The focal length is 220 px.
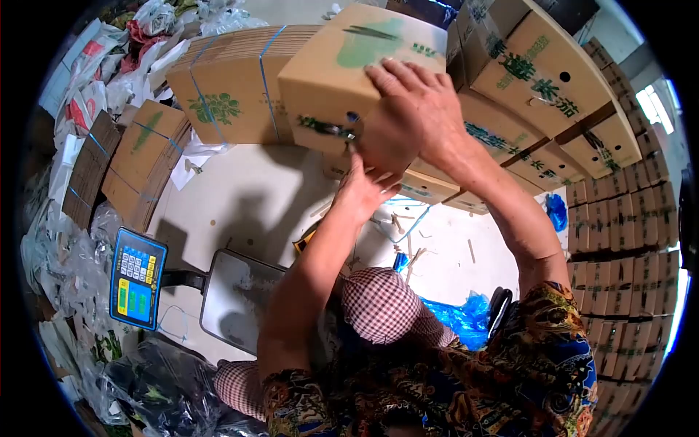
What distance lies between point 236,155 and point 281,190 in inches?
9.43

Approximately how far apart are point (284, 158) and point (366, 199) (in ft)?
1.771

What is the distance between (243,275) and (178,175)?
1.736 feet

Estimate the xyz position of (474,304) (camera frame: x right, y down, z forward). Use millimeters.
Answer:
(457, 323, 737)

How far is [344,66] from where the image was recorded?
0.236 meters

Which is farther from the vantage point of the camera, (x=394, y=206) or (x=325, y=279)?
(x=394, y=206)

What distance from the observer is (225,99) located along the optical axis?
52.0 cm

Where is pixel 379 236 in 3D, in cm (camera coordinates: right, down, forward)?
(8.0, 5.5, 76.2)

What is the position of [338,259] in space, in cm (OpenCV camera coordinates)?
(-2.6, 5.6, 32.2)

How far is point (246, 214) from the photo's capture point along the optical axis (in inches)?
28.65

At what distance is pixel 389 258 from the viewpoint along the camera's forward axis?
0.749m

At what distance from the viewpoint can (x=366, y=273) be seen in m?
0.315

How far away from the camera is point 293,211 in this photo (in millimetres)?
754

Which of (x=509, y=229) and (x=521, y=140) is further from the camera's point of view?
(x=521, y=140)

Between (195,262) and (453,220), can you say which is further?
(453,220)

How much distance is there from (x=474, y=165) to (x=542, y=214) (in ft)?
0.416

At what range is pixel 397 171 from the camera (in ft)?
1.295

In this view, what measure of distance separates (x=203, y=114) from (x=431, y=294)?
40.32 inches

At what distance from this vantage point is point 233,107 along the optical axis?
0.559m

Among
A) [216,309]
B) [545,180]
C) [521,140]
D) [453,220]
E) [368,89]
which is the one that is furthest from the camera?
[453,220]

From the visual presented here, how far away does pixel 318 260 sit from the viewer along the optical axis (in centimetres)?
30.6

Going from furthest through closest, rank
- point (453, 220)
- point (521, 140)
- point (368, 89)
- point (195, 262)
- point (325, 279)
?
point (453, 220)
point (195, 262)
point (521, 140)
point (325, 279)
point (368, 89)

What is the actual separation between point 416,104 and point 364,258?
0.593 m
